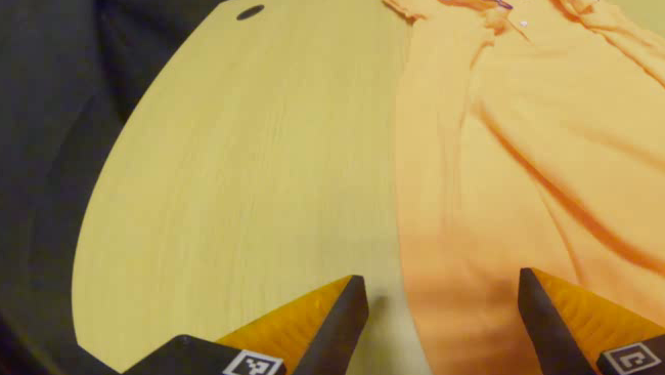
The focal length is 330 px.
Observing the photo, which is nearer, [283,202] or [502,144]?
[502,144]

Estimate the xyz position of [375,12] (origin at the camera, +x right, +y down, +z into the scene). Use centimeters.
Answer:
(4.6, -27.7, 40.0)

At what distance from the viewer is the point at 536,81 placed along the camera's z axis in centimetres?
23.3

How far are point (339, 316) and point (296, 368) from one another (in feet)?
0.130

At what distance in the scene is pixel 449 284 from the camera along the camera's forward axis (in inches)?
7.20

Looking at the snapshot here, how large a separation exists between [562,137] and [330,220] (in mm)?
189

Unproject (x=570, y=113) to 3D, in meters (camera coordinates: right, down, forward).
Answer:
(0.187, -0.065, 0.204)

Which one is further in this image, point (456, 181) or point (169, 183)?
point (169, 183)

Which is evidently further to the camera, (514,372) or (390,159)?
(390,159)

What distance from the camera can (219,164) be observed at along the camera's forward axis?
32.1 centimetres

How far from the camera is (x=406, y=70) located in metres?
0.295

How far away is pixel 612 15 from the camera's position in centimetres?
22.9

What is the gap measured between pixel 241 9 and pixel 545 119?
25.53 inches

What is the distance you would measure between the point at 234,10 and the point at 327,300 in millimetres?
703

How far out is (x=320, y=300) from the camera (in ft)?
0.448

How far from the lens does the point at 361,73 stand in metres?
0.326

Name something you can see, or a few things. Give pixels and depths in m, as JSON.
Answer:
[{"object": "shirt", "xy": [560, 178], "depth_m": 0.180}, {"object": "wooden desk", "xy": [242, 178], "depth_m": 0.299}]

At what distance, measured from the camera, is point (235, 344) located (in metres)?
0.101
